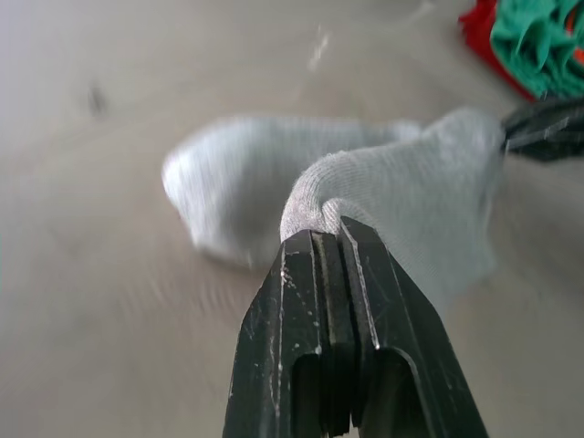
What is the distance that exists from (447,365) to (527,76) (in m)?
0.38

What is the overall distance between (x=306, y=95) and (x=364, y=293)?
166 millimetres

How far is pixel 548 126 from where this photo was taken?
19.3 cm

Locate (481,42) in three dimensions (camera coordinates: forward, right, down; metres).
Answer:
(0.358, 0.190, -0.176)

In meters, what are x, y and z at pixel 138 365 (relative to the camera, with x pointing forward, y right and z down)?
(0.109, -0.047, 0.045)

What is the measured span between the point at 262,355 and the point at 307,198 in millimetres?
53

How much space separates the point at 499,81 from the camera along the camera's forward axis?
0.34 m

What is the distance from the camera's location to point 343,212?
0.329ft

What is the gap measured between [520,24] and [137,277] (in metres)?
0.42

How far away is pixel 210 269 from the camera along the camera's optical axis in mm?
135

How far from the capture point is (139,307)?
118mm

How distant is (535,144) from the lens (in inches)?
7.73

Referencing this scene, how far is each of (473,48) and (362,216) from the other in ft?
1.12

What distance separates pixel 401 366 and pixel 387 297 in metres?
0.01

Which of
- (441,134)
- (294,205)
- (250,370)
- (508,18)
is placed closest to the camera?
(250,370)

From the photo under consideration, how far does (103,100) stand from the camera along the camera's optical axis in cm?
15.3

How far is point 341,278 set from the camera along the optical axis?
71mm

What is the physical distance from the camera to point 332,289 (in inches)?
2.67

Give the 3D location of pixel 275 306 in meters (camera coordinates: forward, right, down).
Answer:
(0.062, -0.003, 0.015)

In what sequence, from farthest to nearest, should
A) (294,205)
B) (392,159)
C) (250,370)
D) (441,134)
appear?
1. (441,134)
2. (392,159)
3. (294,205)
4. (250,370)

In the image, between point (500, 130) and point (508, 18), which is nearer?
point (500, 130)

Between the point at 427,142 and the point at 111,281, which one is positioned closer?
the point at 111,281

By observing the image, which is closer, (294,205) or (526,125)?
(294,205)
